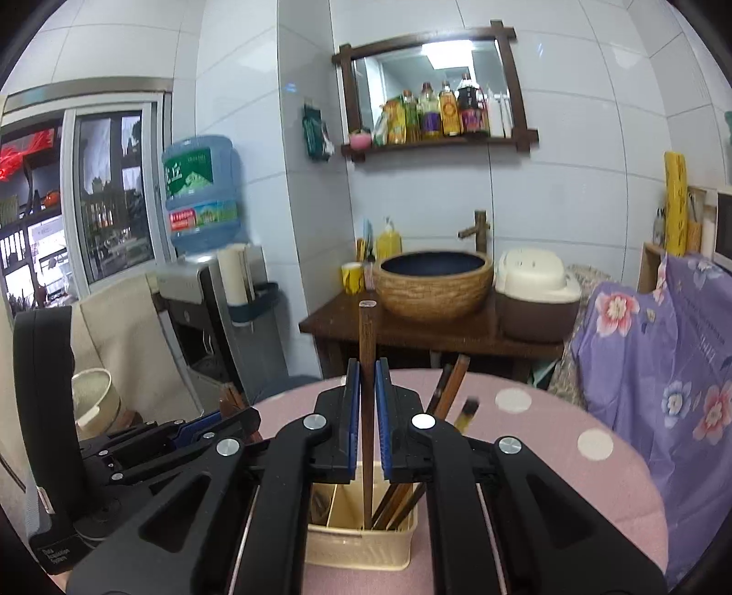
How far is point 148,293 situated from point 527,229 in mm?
1427

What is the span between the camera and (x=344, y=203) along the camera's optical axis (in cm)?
111.4

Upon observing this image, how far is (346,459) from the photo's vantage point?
0.219 ft

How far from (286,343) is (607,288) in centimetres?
109.9

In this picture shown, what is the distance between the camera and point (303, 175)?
2.829ft

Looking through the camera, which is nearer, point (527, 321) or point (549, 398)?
point (549, 398)

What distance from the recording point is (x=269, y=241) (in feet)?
2.968

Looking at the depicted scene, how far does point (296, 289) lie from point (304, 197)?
12.25 inches

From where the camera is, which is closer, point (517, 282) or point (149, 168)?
point (517, 282)

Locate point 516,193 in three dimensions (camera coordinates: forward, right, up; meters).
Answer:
(0.882, 0.551, 0.374)

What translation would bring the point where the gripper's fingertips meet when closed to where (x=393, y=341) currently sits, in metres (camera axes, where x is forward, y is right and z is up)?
(0.630, 0.072, -0.089)

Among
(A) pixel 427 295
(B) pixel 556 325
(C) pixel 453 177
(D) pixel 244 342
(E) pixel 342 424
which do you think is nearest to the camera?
(E) pixel 342 424

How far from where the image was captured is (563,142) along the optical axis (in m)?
0.724

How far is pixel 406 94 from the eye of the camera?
2.740 feet

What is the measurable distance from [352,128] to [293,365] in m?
0.999

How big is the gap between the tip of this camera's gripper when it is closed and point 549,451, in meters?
0.390

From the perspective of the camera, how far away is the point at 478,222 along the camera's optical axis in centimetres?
90.3

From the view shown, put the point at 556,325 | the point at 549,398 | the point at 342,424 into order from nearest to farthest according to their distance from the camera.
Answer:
the point at 342,424, the point at 549,398, the point at 556,325

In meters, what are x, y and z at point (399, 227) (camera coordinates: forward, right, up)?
(1.117, 0.131, 0.275)

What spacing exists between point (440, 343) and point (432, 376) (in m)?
0.164

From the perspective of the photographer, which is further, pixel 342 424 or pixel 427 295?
pixel 427 295

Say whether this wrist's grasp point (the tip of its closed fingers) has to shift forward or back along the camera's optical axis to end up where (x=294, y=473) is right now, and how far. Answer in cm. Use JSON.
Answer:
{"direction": "back", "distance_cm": 7.2}

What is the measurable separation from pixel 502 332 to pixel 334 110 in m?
1.042

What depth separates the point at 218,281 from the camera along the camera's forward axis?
75.6cm

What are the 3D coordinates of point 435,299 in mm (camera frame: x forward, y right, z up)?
(714, 177, -10)

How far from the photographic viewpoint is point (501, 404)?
1.435 ft

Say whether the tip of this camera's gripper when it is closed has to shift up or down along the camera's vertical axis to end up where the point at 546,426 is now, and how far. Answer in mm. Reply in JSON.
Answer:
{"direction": "down", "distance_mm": 182}
